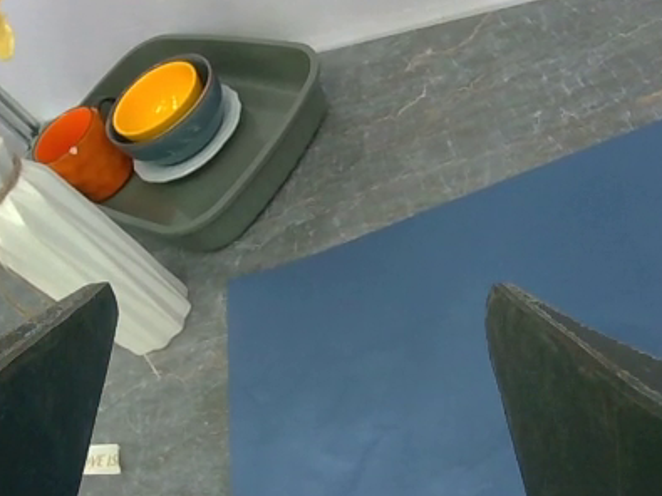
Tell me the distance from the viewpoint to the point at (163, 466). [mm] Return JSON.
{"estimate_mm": 540}
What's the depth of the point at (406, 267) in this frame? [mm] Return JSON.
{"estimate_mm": 547}
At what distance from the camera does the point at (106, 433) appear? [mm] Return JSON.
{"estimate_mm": 584}
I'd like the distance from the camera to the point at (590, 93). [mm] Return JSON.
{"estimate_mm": 565}
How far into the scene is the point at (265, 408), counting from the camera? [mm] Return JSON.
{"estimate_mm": 528}
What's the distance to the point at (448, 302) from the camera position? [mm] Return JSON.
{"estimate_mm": 512}
